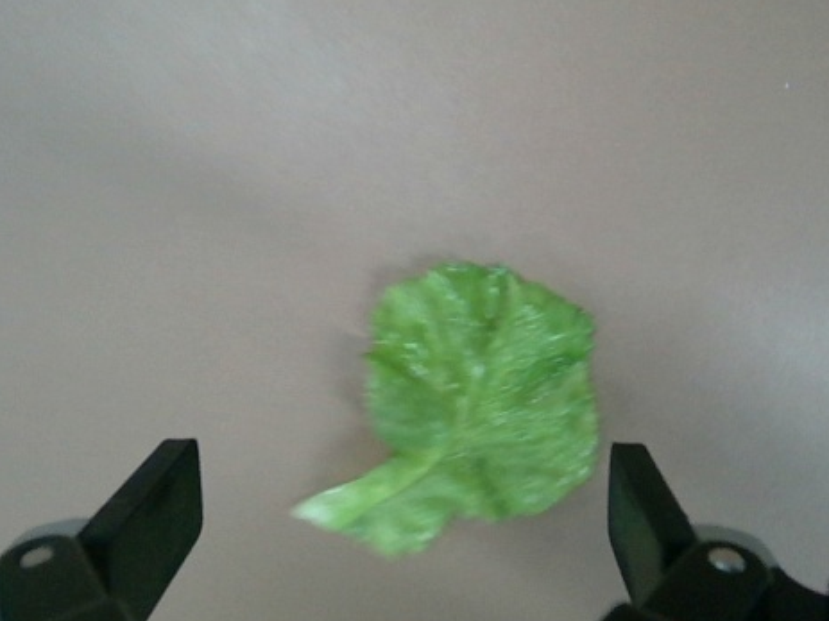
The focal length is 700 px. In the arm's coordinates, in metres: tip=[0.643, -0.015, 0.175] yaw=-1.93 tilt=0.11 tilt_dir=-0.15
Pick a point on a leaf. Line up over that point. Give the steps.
Leaf: pixel (480, 394)
Going straight down, the gripper lands at: (436, 355)
Offset right in the image ≈ 0.021 m
Offset up in the image ≈ -0.020 m
Image right, in the arm's axes = (cos(yaw), sin(yaw)) = (cos(-1.93), sin(-1.93)) = (-0.352, -0.936)
Image up, in the arm's axes = (-sin(yaw), cos(yaw)) = (0.936, -0.352)
Move = offset right * image right + offset up * image up = 0.021 * (-0.352, -0.936) + (-0.020) * (0.936, -0.352) = (-0.026, -0.013) m
New position = tip + move = (0.643, -0.015) + (-0.026, -0.013) = (0.617, -0.028) m
Distance to move = sqrt((-0.026)^2 + (-0.013)^2) = 0.029 m
Lined up already (within 0.02 m)? 0.029 >= 0.02, so no
